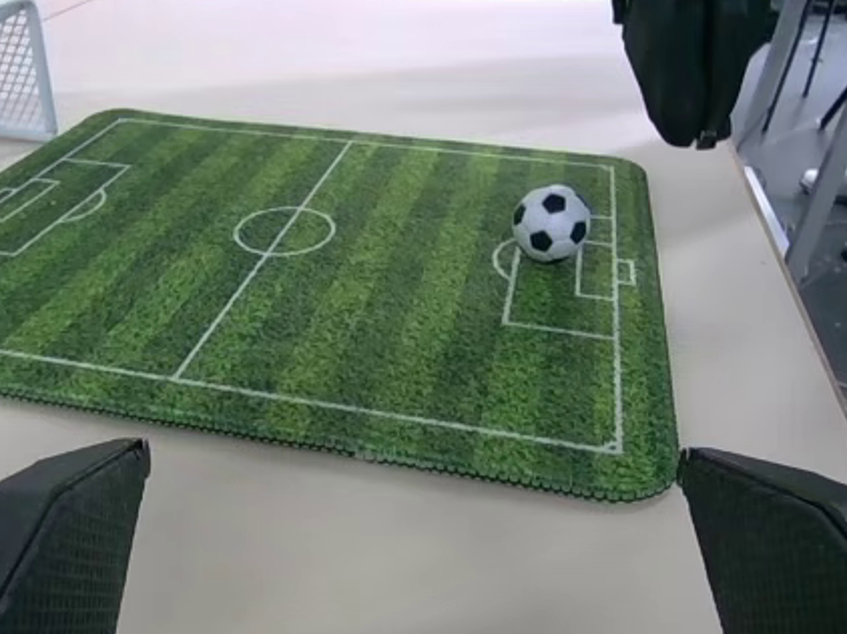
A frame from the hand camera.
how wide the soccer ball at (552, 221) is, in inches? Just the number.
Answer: 0.9
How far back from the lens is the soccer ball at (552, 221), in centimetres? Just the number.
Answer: 23.9
